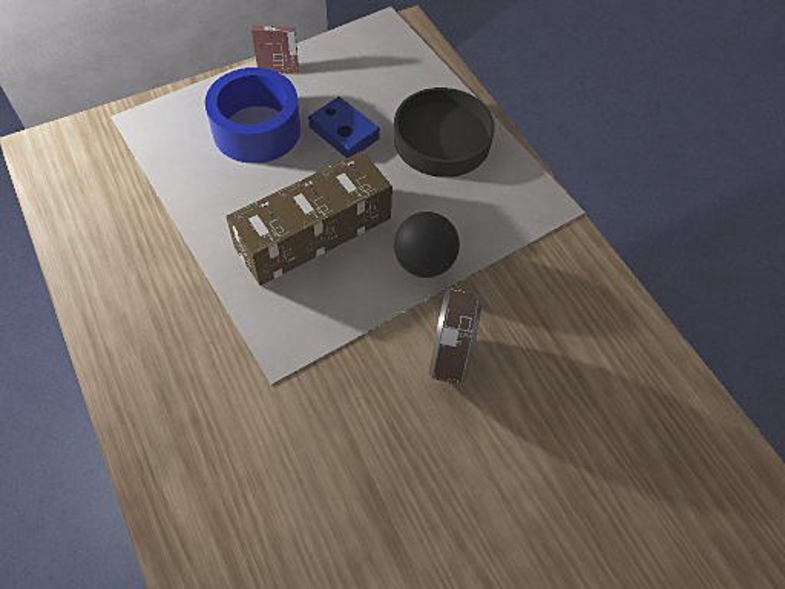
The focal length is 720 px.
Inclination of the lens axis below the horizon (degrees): 59
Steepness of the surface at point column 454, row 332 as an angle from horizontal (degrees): 23
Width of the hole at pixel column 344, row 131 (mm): 18
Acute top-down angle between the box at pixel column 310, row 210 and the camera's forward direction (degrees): 53
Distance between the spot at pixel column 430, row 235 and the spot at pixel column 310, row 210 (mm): 122
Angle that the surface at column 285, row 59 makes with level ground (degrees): 90
